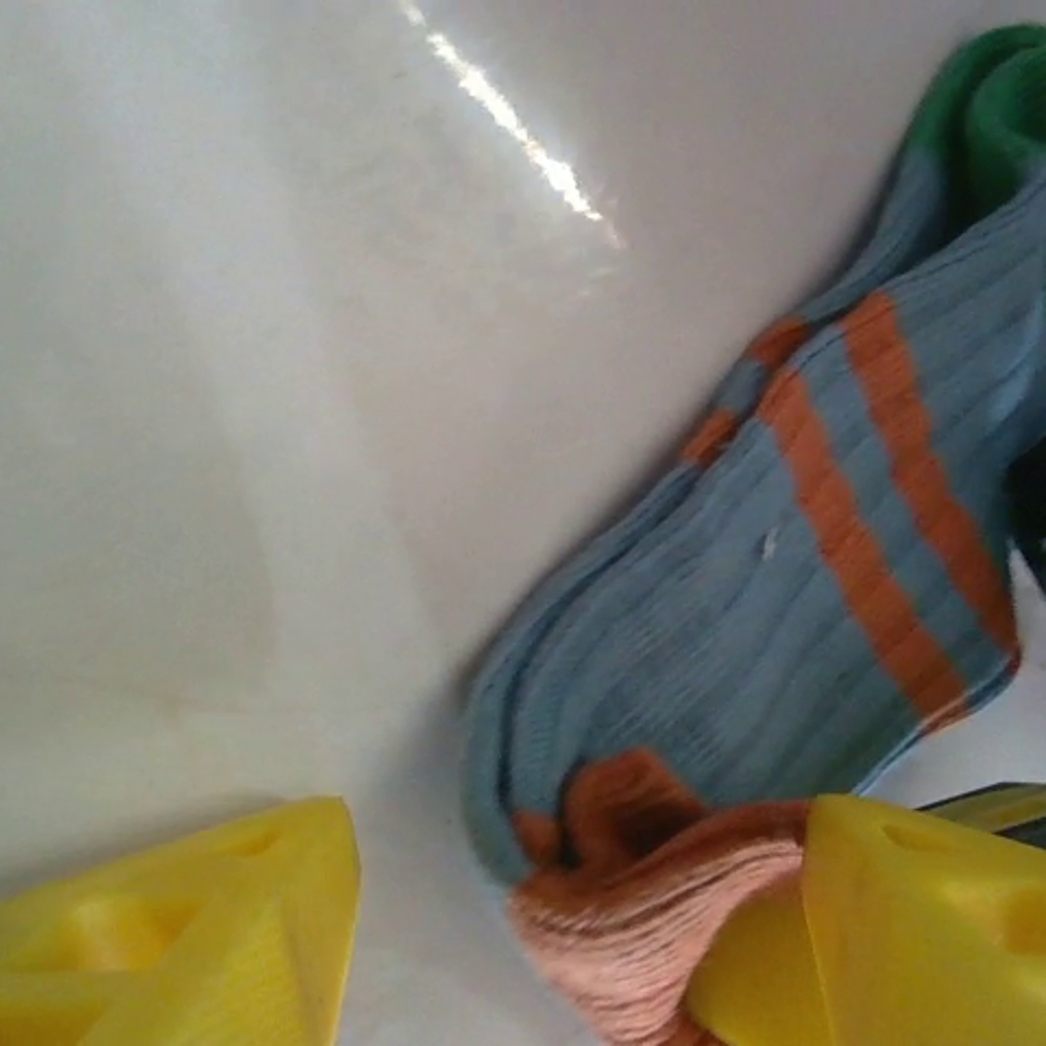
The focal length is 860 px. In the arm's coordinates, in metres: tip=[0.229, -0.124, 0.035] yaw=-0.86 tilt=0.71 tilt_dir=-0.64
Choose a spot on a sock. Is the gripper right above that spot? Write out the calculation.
Sock: at (794, 609)
Where the gripper would land: (502, 781)
Error right in the picture ≈ 0.055 m
Error up in the picture ≈ 0.008 m
Picture right, in the arm's axes = (cos(yaw), sin(yaw)) = (cos(-0.86), sin(-0.86)) = (0.652, -0.758)
Picture up, in the arm's axes = (-sin(yaw), cos(yaw)) = (0.758, 0.652)
Move = error right · picture right + error up · picture up = 0.055 · (0.652, -0.758) + 0.008 · (0.758, 0.652) = (0.042, -0.036) m
Goal = tip + move = (0.229, -0.124) + (0.042, -0.036) = (0.271, -0.160) m
Distance to move = √(0.042² + (-0.036)²) = 0.055 m
Lined up (within 0.02 m)? 0.055 ≥ 0.02, so no
